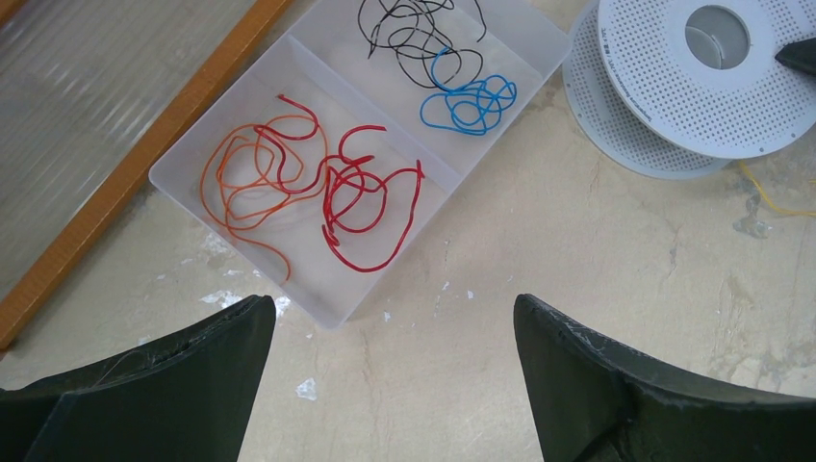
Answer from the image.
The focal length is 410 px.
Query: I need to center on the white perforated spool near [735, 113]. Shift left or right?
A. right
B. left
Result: A
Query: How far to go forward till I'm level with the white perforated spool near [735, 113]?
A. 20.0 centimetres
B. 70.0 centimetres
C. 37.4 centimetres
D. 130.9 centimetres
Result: A
